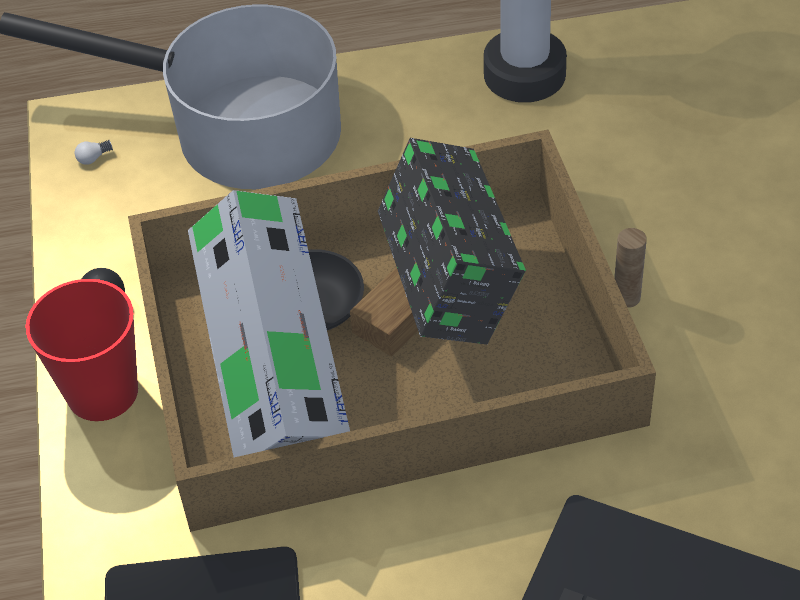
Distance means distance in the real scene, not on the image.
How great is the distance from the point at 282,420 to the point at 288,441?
1.9cm

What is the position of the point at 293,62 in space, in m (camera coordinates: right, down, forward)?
(-0.110, -0.246, 1.655)

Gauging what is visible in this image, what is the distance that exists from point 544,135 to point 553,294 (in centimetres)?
15.3

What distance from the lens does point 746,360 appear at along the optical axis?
141.0 centimetres

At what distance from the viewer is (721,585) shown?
125.3cm

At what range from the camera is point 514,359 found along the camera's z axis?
4.658 feet

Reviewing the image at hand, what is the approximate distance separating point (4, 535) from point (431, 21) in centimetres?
122.7

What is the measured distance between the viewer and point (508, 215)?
1.533 m

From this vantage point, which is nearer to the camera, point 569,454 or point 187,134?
point 569,454

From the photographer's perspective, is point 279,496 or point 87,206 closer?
point 279,496

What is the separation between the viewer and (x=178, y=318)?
1469mm

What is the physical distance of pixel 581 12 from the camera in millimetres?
2887

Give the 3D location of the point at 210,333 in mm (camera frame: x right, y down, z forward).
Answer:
(-161, 28, 1355)

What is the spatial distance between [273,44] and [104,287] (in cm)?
39.2

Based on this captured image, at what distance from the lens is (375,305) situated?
1.426 meters

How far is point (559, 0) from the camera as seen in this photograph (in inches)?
114.62

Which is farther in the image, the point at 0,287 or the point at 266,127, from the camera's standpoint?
the point at 0,287
